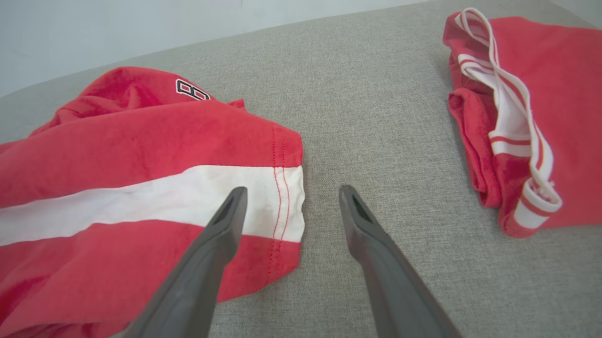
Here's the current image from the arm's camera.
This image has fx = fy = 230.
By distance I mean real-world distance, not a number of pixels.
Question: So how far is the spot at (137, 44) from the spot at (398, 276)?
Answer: That's roughly 70.0 cm.

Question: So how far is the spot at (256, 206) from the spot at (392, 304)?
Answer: That's roughly 8.8 cm.

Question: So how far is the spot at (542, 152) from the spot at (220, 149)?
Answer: That's roughly 17.6 cm.

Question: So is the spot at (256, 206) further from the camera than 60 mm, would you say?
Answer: yes

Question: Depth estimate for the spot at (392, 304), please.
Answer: Around 6.1 cm.

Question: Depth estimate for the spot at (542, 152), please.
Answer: Approximately 11.5 cm.

